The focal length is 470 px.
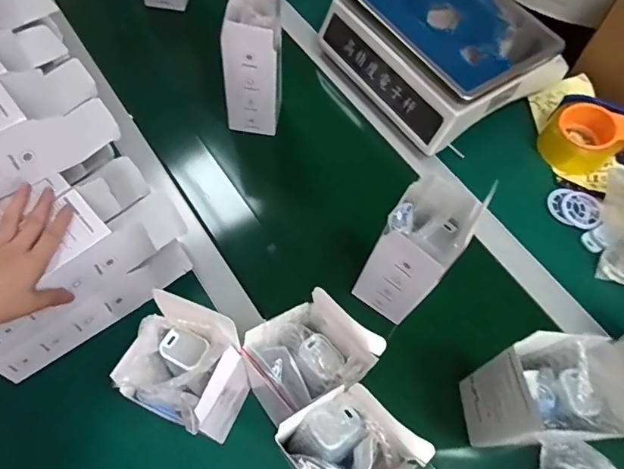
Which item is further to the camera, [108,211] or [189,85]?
[189,85]

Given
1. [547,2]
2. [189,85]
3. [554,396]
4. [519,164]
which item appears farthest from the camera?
[189,85]

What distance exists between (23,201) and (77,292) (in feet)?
0.355

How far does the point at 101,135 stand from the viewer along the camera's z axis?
0.523 meters

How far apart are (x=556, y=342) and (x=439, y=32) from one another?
1.507 ft

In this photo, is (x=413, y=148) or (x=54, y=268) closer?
(x=54, y=268)

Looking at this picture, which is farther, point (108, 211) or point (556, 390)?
point (108, 211)

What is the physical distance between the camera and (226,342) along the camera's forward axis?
36.7 centimetres

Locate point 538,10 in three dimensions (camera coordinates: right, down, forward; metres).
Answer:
(0.393, -0.391, 0.856)

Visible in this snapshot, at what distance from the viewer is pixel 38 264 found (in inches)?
17.17

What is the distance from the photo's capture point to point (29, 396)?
528mm

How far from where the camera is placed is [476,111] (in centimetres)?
66.5

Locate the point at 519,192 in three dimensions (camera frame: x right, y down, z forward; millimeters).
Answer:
(327, -65, 764)

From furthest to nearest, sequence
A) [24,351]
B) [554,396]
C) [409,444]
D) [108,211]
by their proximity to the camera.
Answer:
[108,211], [24,351], [554,396], [409,444]

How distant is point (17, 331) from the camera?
468 mm

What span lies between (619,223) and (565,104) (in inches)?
7.44

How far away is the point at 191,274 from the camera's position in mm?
615

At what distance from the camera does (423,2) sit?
0.694m

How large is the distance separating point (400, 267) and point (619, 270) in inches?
13.07

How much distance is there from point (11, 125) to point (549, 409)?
56.7 cm

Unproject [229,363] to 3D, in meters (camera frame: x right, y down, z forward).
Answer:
(-0.069, 0.107, 0.387)

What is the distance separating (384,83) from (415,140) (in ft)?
0.324

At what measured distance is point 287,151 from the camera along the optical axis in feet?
2.931
